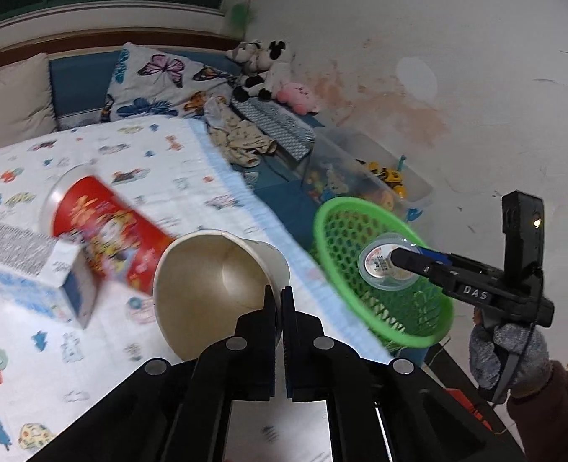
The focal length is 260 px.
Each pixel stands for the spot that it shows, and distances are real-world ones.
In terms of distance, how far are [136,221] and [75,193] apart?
6.2cm

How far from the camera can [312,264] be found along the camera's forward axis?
0.302 meters

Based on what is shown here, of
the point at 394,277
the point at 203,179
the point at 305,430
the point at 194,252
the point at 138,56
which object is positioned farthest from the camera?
the point at 138,56

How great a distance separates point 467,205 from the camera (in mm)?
779

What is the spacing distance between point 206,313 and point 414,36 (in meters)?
1.138

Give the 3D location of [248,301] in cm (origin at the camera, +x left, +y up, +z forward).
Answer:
(2.4, -4.8, 17.0)

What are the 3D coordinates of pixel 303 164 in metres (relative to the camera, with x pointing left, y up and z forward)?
(-0.077, 0.268, 1.012)

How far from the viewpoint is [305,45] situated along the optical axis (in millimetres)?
1080

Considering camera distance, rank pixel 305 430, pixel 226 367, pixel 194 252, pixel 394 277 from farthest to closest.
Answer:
1. pixel 394 277
2. pixel 305 430
3. pixel 194 252
4. pixel 226 367

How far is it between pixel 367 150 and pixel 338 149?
1.003ft

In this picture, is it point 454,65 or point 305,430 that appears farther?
point 454,65

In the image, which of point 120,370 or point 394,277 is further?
point 394,277

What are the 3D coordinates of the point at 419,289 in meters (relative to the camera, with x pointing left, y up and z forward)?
(-0.252, -0.107, 0.423)

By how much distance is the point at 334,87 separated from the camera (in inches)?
41.58

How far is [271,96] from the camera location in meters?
1.117

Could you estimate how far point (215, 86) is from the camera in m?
1.037

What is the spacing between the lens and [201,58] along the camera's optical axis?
1.028 meters

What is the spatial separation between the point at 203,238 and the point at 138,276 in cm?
8.8

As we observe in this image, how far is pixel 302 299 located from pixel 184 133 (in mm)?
365

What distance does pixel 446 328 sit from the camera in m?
0.292

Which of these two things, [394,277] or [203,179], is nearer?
[394,277]

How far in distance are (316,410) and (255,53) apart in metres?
1.427

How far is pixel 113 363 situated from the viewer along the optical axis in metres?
0.151
